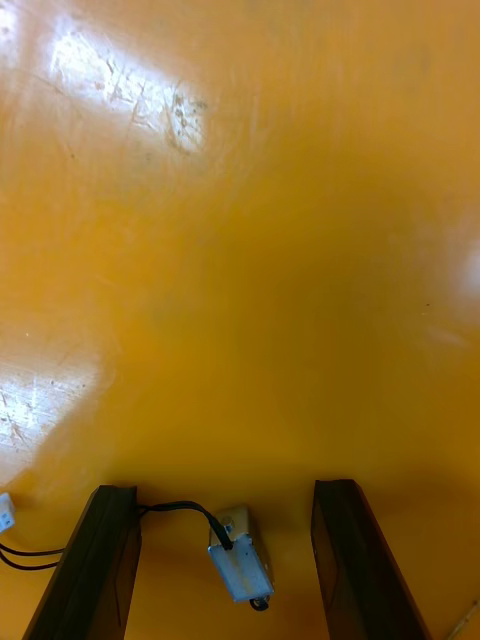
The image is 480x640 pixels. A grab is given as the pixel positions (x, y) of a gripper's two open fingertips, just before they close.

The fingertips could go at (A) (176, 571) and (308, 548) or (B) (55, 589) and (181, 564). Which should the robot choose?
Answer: A

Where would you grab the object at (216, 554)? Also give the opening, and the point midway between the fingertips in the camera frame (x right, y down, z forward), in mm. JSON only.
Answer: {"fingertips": [[178, 571], [303, 533]], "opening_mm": 35, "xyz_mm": [2, 63, 102]}

